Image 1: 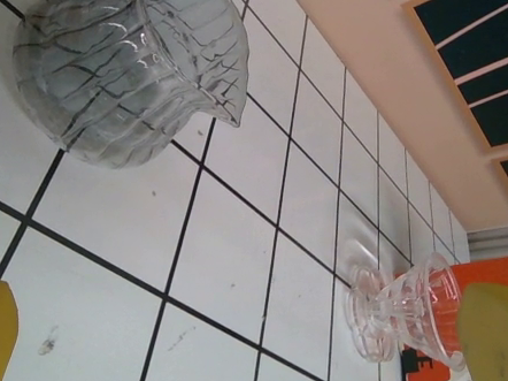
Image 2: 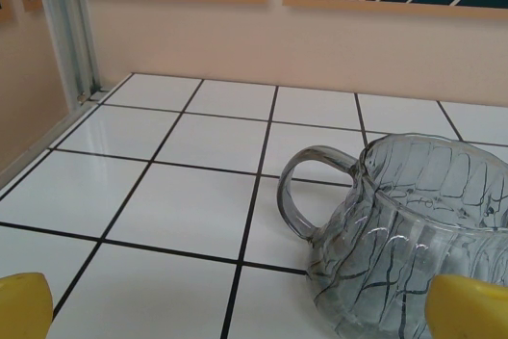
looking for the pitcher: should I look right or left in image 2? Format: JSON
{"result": "right"}
